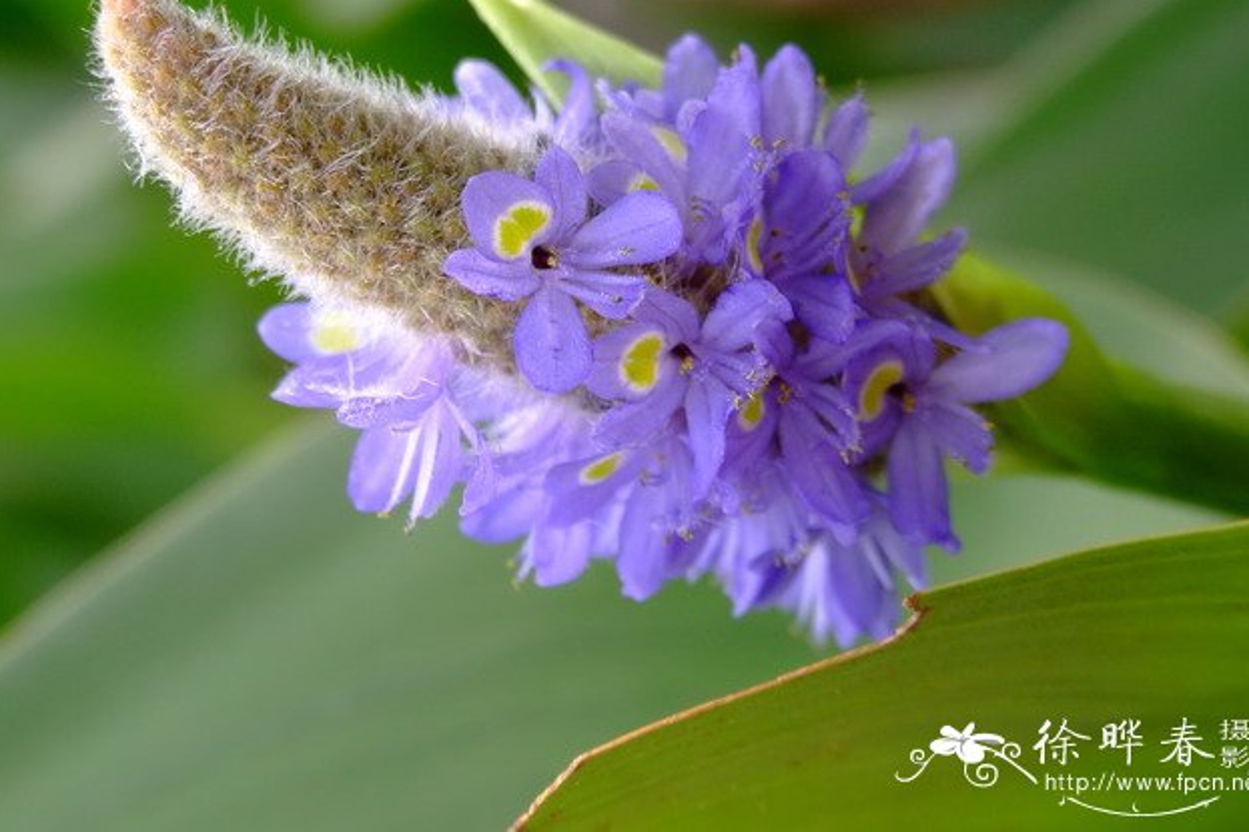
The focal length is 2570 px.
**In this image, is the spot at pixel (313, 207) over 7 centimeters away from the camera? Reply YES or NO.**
YES

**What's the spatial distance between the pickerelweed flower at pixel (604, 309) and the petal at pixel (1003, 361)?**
Estimated: 3.1 centimeters.

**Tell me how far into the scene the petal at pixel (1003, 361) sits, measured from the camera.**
18.3 centimeters.

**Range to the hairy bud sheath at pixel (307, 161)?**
I'd estimate 16.7 centimeters.

